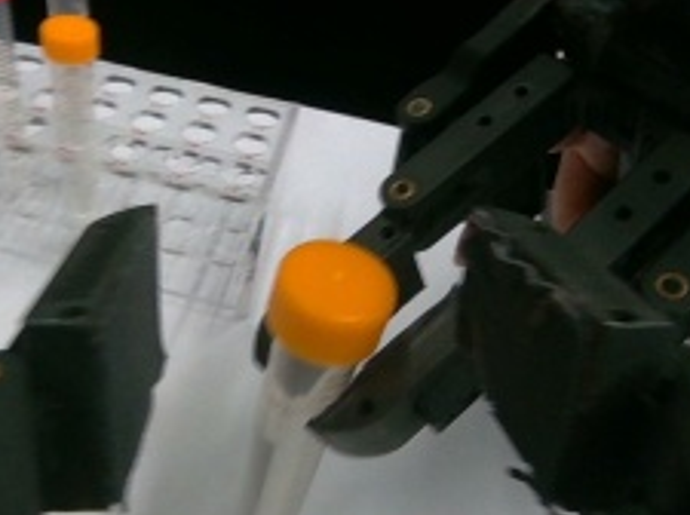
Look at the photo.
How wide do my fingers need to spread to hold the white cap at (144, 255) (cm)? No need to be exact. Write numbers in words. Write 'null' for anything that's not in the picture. null
is there an orange cap here yes
